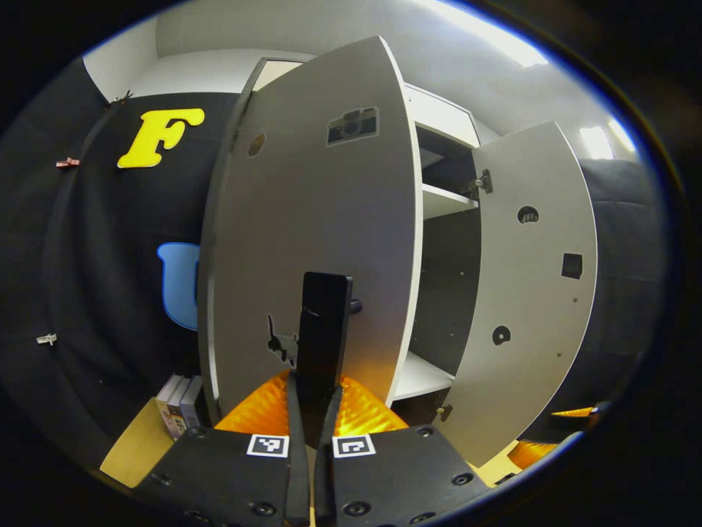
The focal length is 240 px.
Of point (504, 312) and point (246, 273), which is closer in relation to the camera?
point (246, 273)

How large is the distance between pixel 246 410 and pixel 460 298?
0.456 meters

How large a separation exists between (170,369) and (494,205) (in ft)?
3.121

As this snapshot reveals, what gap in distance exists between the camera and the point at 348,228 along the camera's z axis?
0.142 m

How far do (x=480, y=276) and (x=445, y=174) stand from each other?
268mm

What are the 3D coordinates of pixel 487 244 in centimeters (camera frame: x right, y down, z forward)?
(25.0, -3.8, 37.3)

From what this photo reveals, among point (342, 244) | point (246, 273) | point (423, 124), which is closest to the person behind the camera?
point (342, 244)

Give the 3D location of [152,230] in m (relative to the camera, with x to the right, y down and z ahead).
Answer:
(-0.551, -0.111, 0.477)

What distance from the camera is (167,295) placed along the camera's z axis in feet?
1.651

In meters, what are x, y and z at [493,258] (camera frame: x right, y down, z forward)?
(0.253, -0.010, 0.358)

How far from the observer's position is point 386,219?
0.129 metres

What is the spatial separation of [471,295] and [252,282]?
0.398m

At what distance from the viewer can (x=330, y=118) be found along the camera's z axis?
0.152 metres

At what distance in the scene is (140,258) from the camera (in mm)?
460

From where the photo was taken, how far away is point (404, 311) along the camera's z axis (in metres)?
0.118

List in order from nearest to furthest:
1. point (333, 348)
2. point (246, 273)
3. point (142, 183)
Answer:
point (333, 348), point (246, 273), point (142, 183)

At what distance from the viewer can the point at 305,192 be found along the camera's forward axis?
161 millimetres

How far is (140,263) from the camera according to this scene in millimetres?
461

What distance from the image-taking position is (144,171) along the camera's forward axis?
17.52 inches

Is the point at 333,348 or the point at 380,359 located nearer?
the point at 333,348

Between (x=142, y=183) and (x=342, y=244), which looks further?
(x=142, y=183)

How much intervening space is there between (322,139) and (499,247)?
1.123 feet

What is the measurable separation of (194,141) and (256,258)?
2.207 feet
